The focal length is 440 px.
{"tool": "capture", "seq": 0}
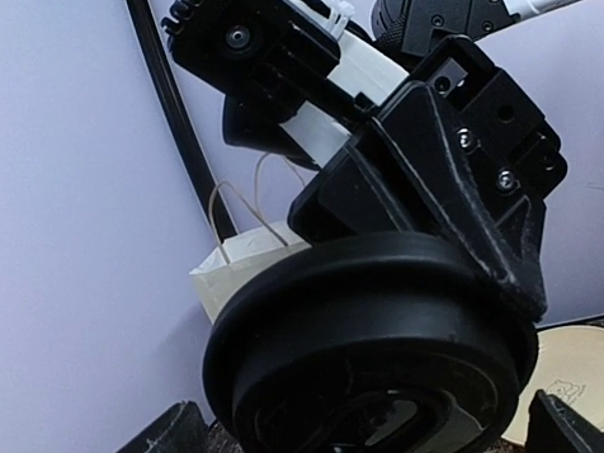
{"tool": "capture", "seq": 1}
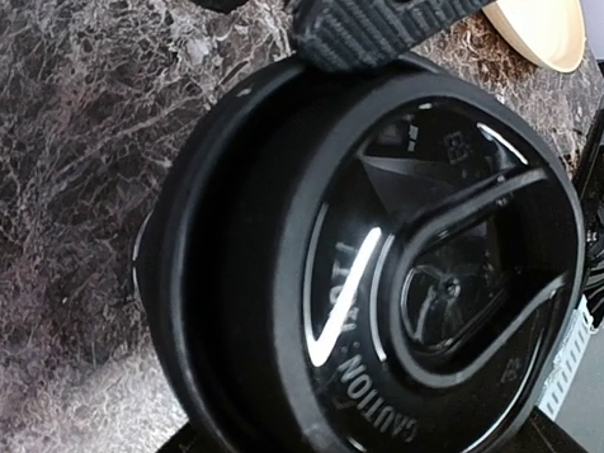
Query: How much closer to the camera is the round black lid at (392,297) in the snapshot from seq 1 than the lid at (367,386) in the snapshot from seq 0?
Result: 2.4 centimetres
